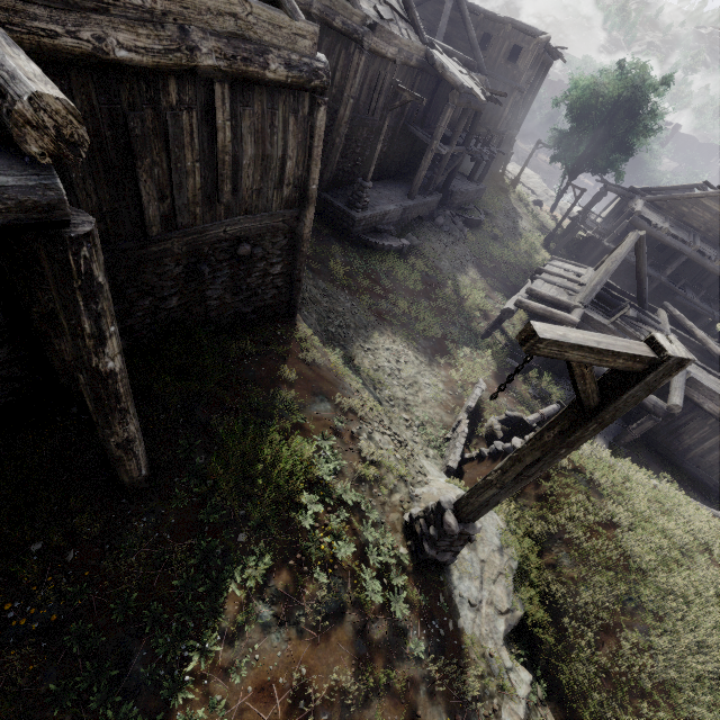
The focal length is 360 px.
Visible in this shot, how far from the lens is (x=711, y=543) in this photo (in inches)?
300

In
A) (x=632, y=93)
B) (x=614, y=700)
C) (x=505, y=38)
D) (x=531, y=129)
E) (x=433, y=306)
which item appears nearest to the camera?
(x=614, y=700)

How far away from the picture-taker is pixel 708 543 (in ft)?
25.3

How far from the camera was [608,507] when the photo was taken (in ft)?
24.2

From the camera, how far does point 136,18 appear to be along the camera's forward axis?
3906mm

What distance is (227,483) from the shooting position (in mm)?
5789

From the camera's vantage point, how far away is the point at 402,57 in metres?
15.0

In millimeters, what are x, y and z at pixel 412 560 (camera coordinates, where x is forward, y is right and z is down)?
(5898, 857, 3290)

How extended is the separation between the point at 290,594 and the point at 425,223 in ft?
67.4

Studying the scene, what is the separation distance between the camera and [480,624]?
5.70 m

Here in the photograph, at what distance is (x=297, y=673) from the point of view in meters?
4.47

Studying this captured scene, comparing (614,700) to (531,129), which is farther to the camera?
(531,129)

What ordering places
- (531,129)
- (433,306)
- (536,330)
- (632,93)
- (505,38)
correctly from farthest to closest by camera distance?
(531,129), (632,93), (505,38), (433,306), (536,330)

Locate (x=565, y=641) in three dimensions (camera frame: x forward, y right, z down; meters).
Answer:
(6.09, 3.47, 4.76)

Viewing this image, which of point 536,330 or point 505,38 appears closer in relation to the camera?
point 536,330

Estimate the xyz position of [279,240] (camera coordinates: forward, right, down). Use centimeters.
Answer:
(771, -172, -257)

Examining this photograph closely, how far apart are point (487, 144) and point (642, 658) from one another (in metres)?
27.4

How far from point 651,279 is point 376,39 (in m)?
27.7

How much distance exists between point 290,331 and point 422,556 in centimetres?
581

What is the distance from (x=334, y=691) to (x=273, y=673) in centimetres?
79

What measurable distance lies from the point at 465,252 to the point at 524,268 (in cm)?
597

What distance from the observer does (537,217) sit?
33.6m
